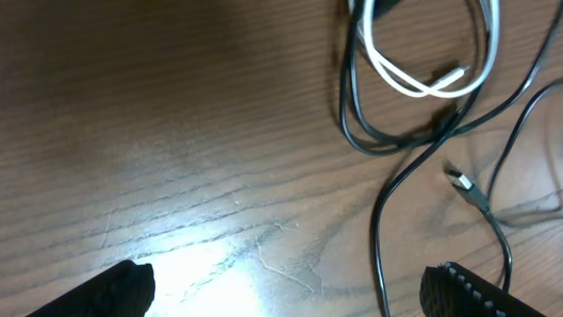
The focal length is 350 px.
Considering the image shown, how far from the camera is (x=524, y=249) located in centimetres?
26.6

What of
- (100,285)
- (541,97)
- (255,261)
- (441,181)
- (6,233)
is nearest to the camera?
(100,285)

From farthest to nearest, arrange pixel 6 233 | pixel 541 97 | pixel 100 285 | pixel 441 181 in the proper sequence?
1. pixel 541 97
2. pixel 441 181
3. pixel 6 233
4. pixel 100 285

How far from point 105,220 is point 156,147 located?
0.140 feet

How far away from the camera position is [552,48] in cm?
25.1

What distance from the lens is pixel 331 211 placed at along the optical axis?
207 mm

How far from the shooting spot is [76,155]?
161mm

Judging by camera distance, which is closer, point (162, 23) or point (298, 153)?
point (162, 23)

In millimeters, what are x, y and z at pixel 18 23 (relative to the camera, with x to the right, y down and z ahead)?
(-112, -57, 148)

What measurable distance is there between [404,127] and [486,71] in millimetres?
72

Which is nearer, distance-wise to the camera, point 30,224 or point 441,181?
point 30,224

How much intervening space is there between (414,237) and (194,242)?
144 mm

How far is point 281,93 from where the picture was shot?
7.43 inches

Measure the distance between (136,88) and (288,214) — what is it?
0.339 feet

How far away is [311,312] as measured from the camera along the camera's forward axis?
0.211 metres

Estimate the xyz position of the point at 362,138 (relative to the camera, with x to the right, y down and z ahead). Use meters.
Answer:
(0.049, -0.012, 0.208)

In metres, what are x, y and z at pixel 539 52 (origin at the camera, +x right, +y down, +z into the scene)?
(0.189, -0.078, 0.247)

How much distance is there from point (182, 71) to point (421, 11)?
149 mm

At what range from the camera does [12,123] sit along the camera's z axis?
0.152 m

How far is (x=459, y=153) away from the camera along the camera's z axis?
0.234 metres

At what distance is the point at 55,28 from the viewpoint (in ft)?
0.501

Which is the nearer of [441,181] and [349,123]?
[349,123]

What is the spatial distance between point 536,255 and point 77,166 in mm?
331
